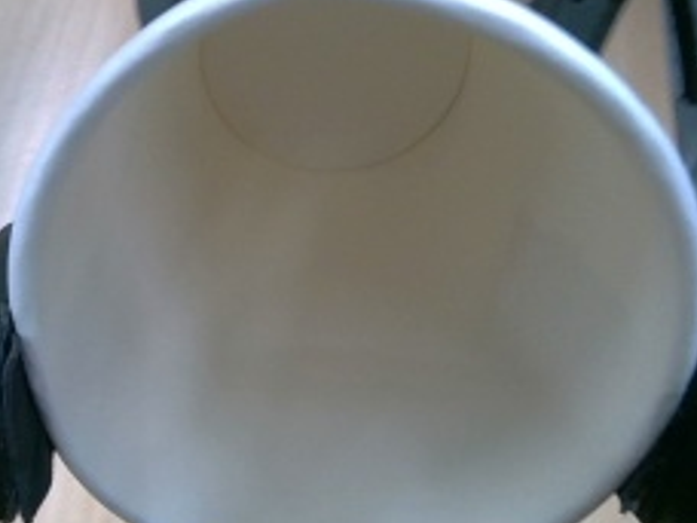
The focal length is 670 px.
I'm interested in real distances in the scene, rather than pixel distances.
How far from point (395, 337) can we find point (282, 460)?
2.5 centimetres

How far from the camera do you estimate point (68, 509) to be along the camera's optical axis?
19.1 centimetres

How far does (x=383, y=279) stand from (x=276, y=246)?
0.064 feet

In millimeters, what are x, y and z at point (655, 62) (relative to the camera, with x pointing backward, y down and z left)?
(-334, -93, -140)

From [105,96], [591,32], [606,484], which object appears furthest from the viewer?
[591,32]

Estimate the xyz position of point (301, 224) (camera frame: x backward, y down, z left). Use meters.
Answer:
(-0.120, -0.007, 0.009)

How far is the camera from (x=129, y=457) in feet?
0.252

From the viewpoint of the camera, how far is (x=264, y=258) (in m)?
0.112

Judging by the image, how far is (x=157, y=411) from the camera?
0.272 ft

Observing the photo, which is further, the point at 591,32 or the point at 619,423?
the point at 591,32

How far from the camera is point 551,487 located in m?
0.079

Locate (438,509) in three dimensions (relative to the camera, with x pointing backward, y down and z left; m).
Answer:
(-0.085, 0.030, -0.010)

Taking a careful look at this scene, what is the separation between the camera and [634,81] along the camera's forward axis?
0.326 metres

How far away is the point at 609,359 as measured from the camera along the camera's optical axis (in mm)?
77

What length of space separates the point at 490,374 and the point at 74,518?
0.155 metres

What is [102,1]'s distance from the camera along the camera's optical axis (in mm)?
252

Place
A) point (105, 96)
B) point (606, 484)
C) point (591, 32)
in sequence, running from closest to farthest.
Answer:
point (105, 96), point (606, 484), point (591, 32)

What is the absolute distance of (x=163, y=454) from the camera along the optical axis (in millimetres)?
81

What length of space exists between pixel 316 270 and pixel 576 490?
0.052m

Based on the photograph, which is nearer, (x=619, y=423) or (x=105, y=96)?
(x=105, y=96)

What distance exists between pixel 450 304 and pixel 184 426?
0.137 feet

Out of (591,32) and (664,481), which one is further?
(591,32)

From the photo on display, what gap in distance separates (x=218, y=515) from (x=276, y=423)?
0.050 ft
